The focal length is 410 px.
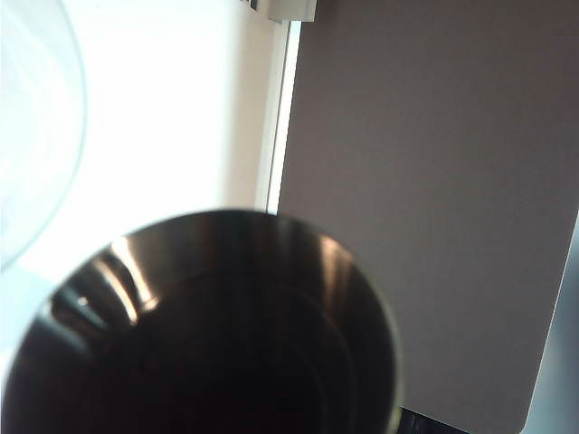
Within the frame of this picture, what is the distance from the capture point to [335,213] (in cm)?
48.6

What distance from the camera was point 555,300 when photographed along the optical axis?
38.6 cm

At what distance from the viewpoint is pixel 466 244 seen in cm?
42.0

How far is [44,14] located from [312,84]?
29.5 centimetres

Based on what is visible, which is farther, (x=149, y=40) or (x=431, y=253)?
(x=431, y=253)

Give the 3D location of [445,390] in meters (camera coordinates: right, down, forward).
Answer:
(0.161, 0.187, 0.442)

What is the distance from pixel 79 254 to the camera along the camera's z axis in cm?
30.4

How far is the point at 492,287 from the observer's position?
0.411 m

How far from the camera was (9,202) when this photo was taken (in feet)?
0.827

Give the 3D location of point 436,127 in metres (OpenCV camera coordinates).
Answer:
(0.146, -0.091, 0.424)

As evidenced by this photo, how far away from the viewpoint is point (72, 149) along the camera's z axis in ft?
0.930

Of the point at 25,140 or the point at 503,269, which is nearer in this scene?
the point at 25,140

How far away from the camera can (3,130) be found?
0.791ft

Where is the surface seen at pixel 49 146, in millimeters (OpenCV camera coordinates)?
(-159, -45, 268)

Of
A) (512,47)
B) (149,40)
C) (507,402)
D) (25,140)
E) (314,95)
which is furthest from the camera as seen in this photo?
(314,95)

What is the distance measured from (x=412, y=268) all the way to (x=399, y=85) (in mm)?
196

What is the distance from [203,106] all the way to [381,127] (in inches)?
7.53

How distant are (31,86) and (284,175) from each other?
0.997 feet

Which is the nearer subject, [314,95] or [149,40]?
[149,40]

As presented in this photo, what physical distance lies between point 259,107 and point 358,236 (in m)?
0.191

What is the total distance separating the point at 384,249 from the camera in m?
0.461

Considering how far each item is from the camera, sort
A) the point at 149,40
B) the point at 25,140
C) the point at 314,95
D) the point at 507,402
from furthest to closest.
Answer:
1. the point at 314,95
2. the point at 507,402
3. the point at 149,40
4. the point at 25,140

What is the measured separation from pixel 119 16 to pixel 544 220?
0.396 meters
